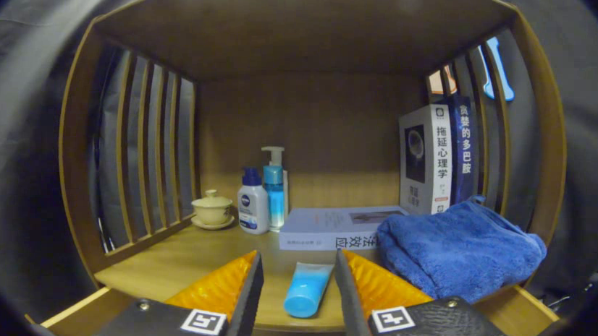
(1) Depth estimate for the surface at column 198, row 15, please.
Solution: 22.7 cm
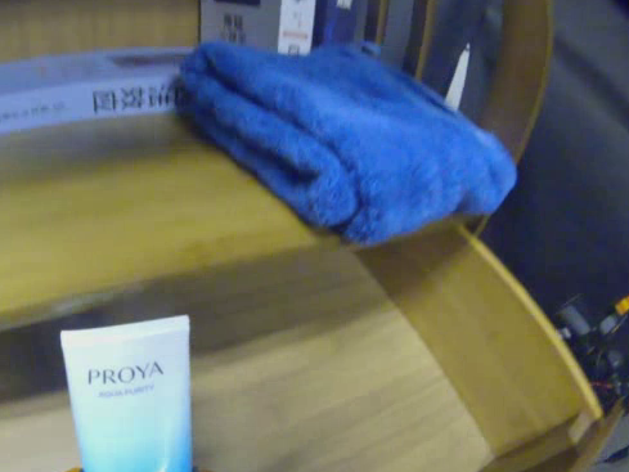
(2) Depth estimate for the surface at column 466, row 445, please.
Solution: 27.4 cm
